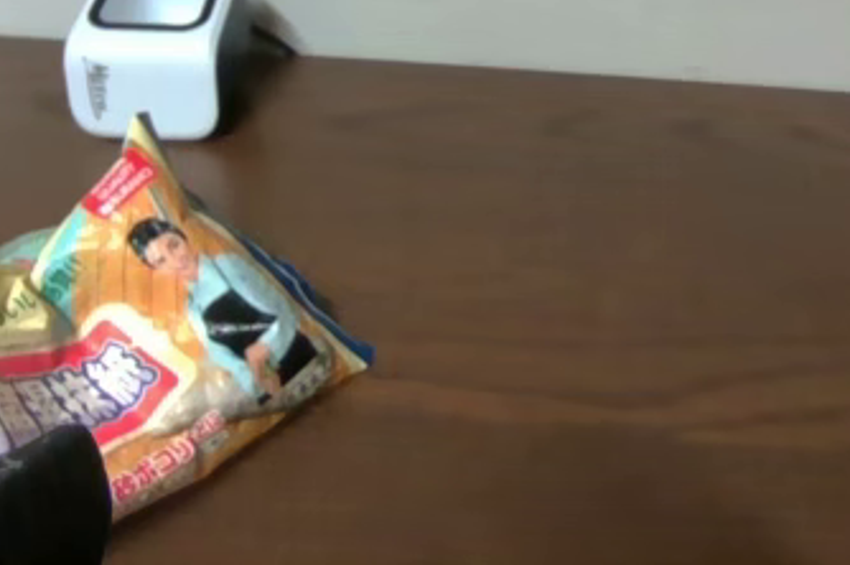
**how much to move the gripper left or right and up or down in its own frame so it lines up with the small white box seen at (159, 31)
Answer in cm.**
Left: 20.4 cm / down: 3.9 cm

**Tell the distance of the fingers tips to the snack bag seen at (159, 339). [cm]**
22.1 cm

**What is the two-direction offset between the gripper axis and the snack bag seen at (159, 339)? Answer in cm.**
Left: 12.1 cm / down: 9.0 cm

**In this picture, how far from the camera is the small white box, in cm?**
46.9 cm

